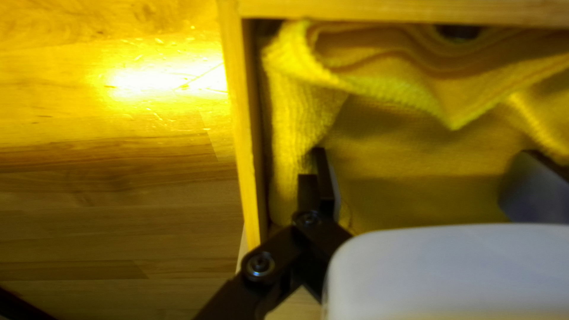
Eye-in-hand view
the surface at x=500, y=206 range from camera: 5.8 in
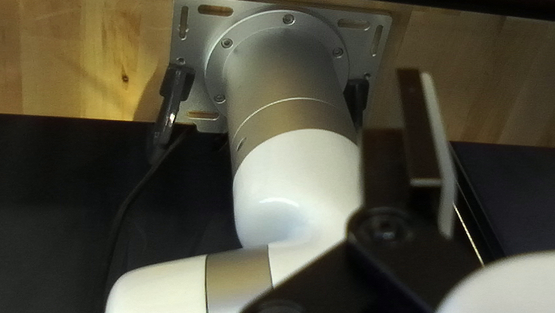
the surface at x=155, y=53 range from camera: 23.4 in
